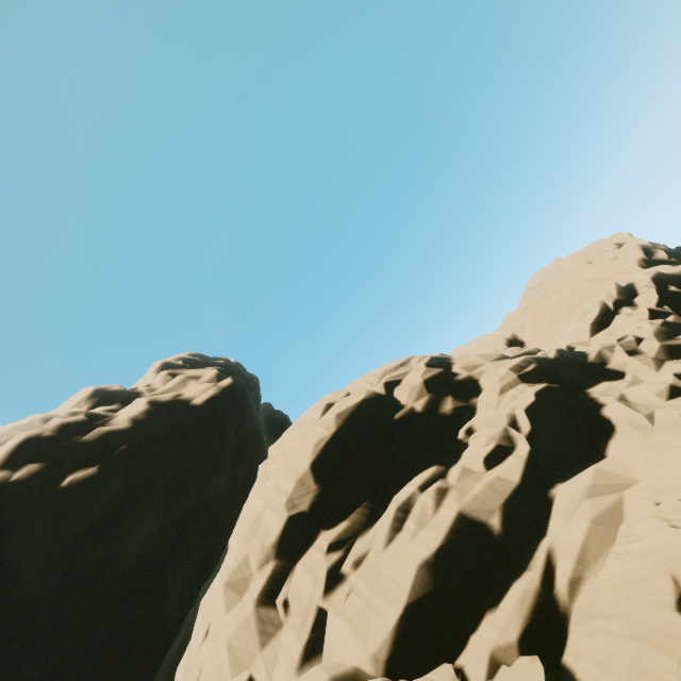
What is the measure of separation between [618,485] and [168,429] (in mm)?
28361

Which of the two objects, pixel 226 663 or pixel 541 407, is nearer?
pixel 226 663

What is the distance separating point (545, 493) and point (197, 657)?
12.5m

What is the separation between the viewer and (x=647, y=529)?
8.23 meters

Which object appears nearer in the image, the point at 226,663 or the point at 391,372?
the point at 226,663

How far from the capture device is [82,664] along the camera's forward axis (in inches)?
657

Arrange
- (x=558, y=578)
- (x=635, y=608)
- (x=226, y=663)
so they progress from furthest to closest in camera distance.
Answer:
(x=226, y=663), (x=558, y=578), (x=635, y=608)

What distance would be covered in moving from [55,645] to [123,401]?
1876 cm

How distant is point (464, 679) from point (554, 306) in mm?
29188

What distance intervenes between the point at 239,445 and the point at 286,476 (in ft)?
64.5

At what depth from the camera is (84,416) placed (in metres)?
27.1

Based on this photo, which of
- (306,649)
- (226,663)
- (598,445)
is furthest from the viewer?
(598,445)

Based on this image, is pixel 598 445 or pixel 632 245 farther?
pixel 632 245

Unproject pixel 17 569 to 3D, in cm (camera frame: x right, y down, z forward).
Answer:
(-1718, 1220, 1811)

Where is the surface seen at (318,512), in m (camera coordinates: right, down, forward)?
(-0.74, 5.82, 11.54)

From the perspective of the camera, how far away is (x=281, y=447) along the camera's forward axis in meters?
17.2

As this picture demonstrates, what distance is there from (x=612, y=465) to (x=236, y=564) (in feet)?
42.5

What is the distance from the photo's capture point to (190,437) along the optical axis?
26.9 m

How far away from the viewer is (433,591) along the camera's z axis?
839cm

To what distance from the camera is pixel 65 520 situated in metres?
20.0

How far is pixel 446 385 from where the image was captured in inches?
645

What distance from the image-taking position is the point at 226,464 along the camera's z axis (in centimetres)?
2817

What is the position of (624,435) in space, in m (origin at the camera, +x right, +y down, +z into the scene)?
(10.19, 3.42, 12.23)
